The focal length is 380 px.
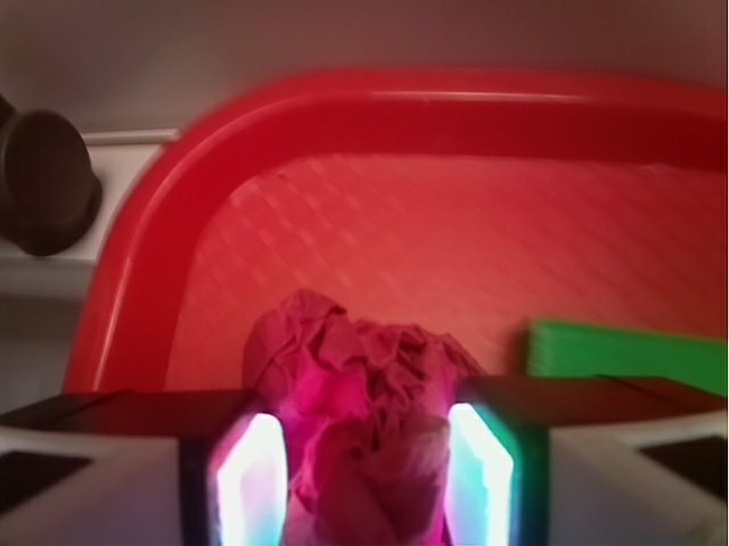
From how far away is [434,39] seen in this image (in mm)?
98

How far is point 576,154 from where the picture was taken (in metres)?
0.103

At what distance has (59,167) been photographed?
105 millimetres

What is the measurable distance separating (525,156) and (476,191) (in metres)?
0.019

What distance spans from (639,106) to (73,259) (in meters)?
0.174

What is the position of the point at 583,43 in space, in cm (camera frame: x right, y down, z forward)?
(6.3, -6.3, 9.3)

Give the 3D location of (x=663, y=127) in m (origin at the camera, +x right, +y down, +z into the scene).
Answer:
(0.088, -0.042, 0.095)

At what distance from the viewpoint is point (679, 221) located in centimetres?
9.5

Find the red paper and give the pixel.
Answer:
(359, 437)

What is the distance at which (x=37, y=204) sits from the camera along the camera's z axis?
0.325 feet

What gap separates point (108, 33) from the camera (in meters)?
0.103

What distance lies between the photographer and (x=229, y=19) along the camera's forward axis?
0.324ft

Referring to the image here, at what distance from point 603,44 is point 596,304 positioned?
0.227 ft

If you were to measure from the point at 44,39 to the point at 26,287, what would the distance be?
3.12 inches

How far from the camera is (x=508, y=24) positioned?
0.092 m
